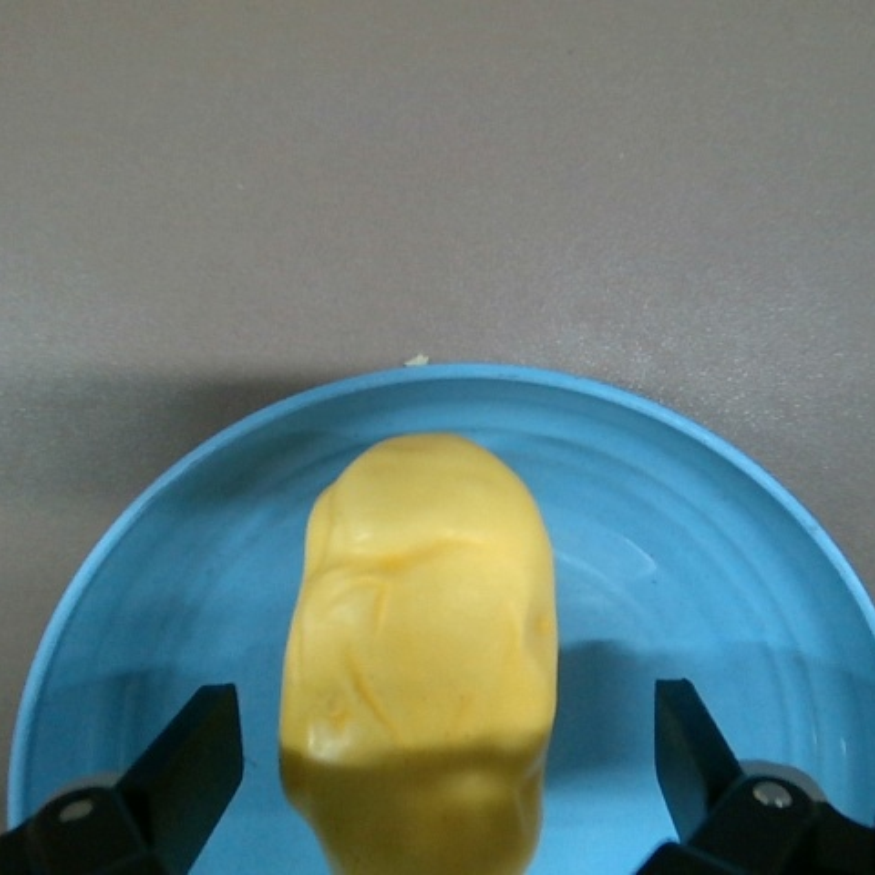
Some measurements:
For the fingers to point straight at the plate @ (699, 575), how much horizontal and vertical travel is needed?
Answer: Go 5.8 centimeters right and 2.8 centimeters up.
